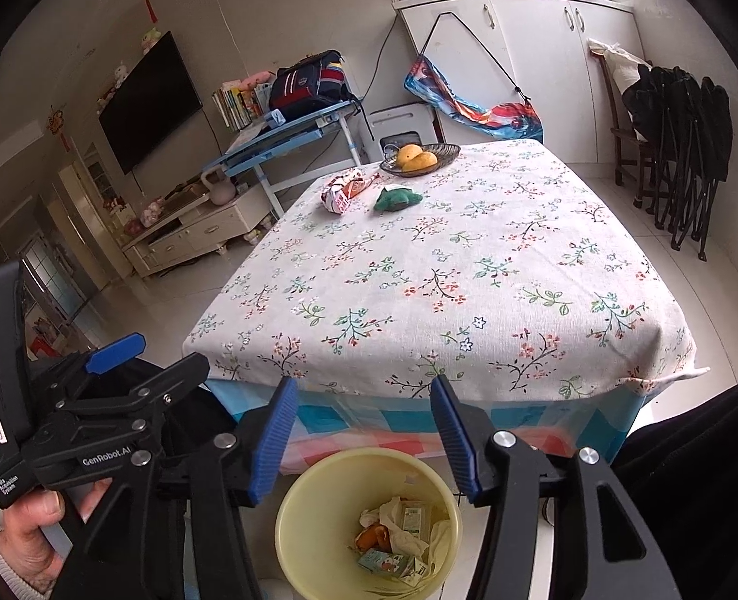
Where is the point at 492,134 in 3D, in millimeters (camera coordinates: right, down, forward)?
(543, -732, 1086)

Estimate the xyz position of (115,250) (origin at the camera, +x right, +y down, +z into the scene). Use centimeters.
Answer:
(-315.4, -65.4, 266.5)

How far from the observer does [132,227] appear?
196.5 cm

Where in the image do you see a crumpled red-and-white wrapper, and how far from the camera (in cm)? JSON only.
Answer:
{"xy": [343, 192], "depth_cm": 44.3}

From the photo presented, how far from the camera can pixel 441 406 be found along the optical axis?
99mm

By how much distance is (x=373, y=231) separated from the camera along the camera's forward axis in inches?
14.11

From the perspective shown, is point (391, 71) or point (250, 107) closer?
point (391, 71)

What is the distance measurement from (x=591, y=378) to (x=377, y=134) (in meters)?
1.388

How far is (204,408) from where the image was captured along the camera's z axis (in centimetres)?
33.4

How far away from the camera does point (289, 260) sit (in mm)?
375

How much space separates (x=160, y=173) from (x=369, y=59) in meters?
1.848

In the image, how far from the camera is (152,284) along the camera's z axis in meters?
2.100

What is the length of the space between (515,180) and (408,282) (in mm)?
244

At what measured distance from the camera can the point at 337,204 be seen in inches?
15.90

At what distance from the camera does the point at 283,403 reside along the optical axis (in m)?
0.099

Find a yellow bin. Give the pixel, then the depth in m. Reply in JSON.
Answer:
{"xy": [311, 561], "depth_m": 0.270}

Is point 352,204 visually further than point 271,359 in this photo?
Yes

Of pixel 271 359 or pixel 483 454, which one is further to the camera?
pixel 271 359

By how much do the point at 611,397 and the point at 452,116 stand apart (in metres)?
1.276
